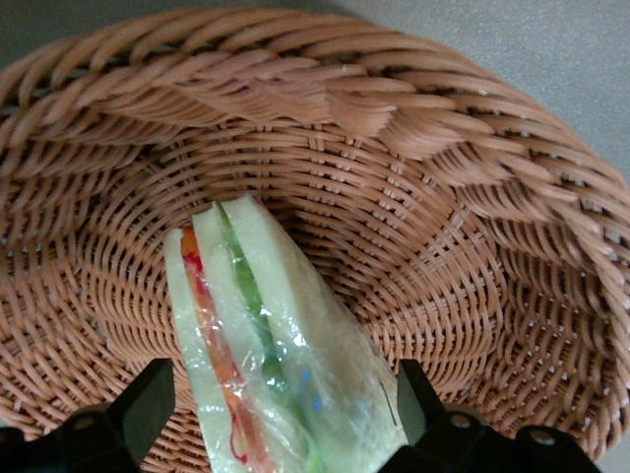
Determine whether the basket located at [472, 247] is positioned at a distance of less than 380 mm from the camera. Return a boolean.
True
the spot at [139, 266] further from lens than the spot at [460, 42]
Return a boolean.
True
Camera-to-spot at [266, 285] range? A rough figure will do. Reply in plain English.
Somewhere near 130 mm.
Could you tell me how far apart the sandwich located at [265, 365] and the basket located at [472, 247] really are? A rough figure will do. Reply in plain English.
Around 99 mm.
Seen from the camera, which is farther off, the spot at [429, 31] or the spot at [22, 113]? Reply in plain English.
I'd go with the spot at [429, 31].
